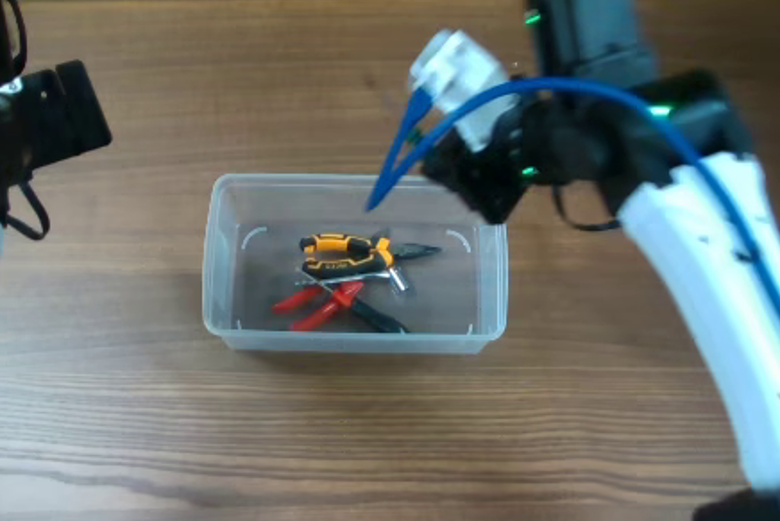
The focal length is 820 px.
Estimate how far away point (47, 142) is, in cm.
62.2
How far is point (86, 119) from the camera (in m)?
0.64
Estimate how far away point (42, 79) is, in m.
0.61
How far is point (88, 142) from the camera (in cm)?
64.8
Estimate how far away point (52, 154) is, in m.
0.63
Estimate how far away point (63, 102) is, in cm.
61.6
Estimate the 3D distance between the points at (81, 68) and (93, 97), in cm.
2.4
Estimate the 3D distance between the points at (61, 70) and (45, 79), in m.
0.03
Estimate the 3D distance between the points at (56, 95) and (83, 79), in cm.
3.4
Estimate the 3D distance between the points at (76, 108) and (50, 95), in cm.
2.8
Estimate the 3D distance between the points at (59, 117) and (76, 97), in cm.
2.7
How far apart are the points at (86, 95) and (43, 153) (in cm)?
5.7
